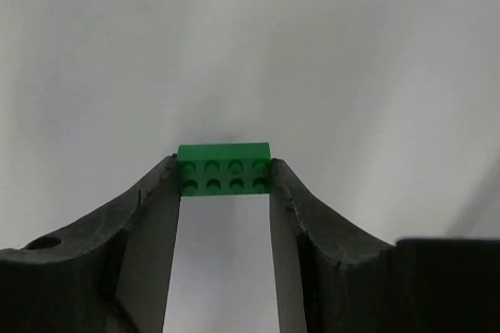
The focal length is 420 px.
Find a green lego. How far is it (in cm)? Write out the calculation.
Pixel: (213, 169)
Edges: (223, 144), (225, 194)
Apparent span = √((225 - 223)² + (194 - 144)²) = 50 px
Real span ≈ 1.8 cm
Distance = focal length · real span / apparent span = 420 · 1.8 / 50 = 15.1 cm
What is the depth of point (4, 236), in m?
0.21
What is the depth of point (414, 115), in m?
0.19
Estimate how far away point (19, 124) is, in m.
0.18
